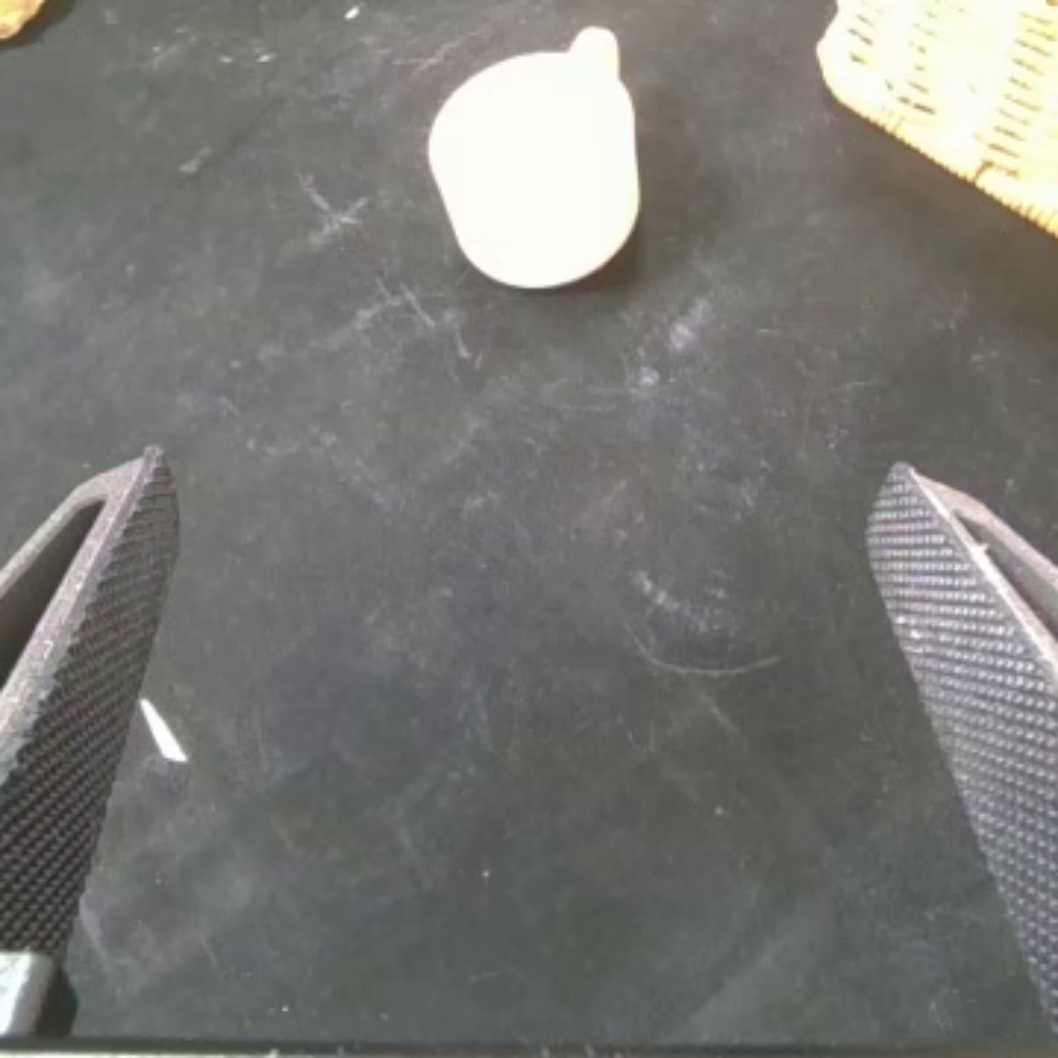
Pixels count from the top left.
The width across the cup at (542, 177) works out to 2.1 inches.
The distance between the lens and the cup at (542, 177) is 9.9 inches.
